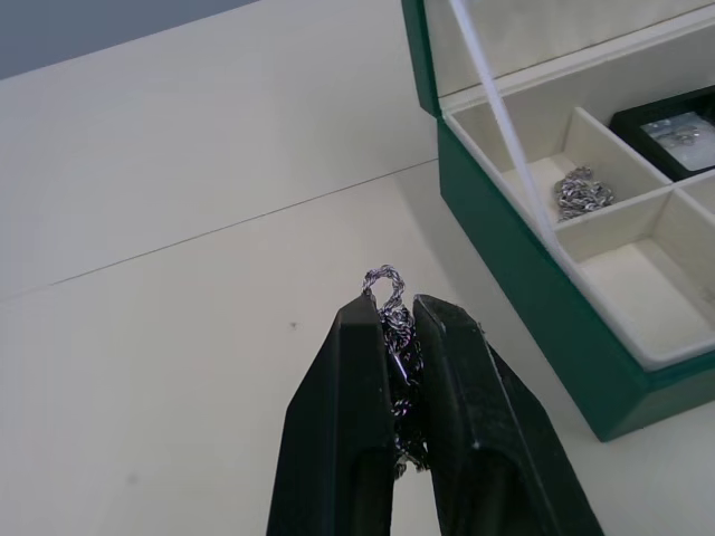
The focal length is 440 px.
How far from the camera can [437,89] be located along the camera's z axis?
0.776 ft

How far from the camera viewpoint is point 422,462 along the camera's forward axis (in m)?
0.077

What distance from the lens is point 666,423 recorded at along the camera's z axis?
181 millimetres

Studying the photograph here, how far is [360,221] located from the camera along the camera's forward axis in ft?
0.932

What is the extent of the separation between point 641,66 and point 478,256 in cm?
14.3

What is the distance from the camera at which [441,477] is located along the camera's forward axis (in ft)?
0.226

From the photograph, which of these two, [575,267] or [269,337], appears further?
[269,337]

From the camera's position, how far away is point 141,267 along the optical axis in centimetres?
30.6

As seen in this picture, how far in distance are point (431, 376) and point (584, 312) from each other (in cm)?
10.7

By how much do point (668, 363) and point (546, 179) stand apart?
15.7 centimetres

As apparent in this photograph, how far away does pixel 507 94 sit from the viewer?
0.238 m

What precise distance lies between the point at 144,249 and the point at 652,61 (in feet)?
1.132

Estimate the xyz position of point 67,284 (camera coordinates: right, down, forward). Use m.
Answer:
(-0.208, 0.012, 0.312)

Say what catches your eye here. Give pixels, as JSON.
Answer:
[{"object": "chain", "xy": [391, 321]}]

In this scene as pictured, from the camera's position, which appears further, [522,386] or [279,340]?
[279,340]

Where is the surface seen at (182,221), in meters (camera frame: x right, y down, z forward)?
(-0.129, -0.034, 0.323)

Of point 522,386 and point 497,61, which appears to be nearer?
point 522,386

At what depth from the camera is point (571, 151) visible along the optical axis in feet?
0.880
